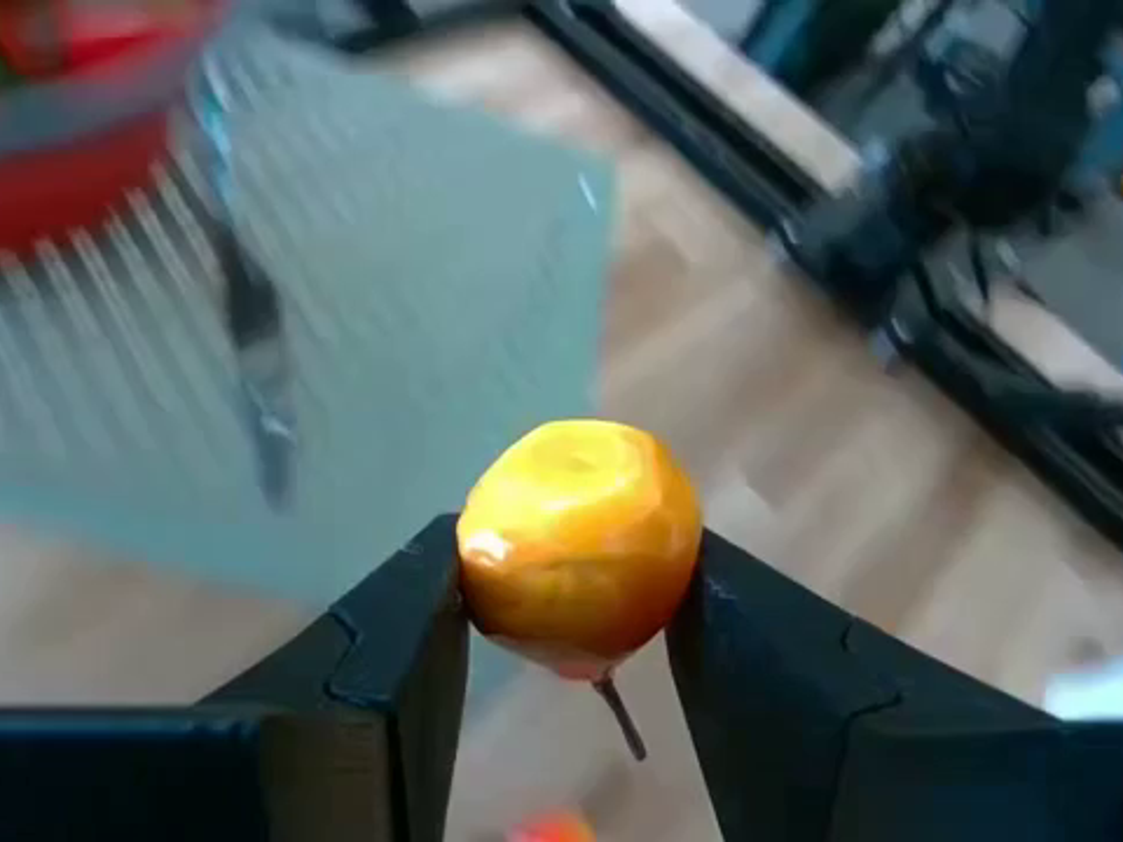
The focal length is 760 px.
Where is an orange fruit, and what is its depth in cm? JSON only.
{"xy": [581, 522], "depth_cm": 8.4}
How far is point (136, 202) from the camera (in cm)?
25.0
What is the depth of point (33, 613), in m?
0.323
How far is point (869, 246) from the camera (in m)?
0.546
